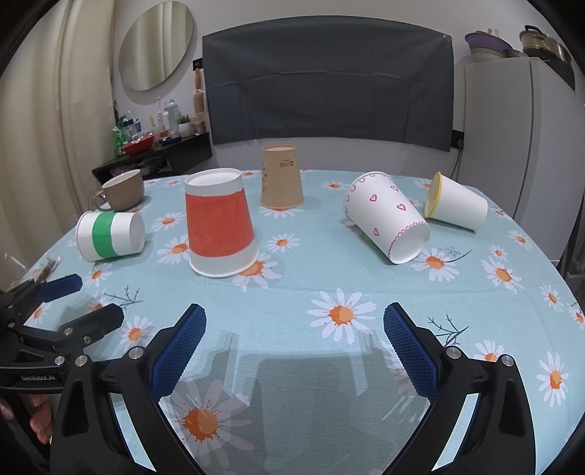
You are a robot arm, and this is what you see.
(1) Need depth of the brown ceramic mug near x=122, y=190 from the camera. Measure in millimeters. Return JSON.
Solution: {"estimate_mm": 356}
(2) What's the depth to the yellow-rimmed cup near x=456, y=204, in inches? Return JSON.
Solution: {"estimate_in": 9.6}
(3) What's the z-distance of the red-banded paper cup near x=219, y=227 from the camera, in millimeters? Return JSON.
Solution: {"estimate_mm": 190}
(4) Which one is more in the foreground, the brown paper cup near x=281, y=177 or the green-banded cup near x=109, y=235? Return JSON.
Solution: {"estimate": "green-banded cup"}
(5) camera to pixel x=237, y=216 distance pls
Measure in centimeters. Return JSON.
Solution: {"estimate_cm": 19.7}
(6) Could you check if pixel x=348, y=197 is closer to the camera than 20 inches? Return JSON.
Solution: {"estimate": true}
